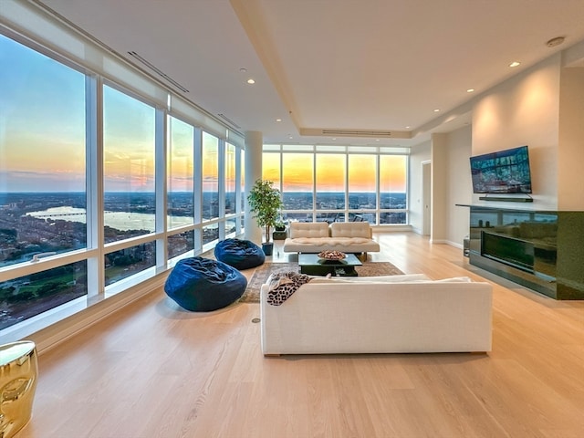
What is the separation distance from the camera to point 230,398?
212 centimetres

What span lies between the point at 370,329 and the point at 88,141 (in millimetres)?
3717

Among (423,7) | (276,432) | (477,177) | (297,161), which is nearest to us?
(276,432)

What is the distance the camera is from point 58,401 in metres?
2.10

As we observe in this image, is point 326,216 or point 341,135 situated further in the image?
point 326,216

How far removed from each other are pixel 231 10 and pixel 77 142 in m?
2.24

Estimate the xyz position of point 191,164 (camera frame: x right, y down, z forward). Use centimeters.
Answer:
(-209, -113, 624)

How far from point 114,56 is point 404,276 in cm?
423

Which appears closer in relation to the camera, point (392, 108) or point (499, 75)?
point (499, 75)

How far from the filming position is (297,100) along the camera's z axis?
6.41m

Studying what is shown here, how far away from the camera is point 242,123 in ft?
23.7

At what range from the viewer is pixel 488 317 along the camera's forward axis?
8.66 feet

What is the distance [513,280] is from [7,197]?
259 inches

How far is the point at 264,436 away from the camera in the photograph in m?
1.77

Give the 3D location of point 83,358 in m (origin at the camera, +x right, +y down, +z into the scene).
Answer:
(-1.85, 1.23, 2.67)

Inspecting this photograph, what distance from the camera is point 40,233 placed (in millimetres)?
2988

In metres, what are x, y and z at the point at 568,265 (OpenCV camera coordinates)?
(3.72, 0.63, 4.06)

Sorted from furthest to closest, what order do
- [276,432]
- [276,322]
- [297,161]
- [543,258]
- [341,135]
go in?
1. [297,161]
2. [341,135]
3. [543,258]
4. [276,322]
5. [276,432]

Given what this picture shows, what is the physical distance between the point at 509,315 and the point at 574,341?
2.16 feet

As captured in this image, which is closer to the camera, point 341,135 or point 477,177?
point 477,177

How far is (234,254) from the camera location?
5688 millimetres

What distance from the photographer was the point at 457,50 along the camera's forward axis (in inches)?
160

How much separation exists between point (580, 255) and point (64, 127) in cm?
652
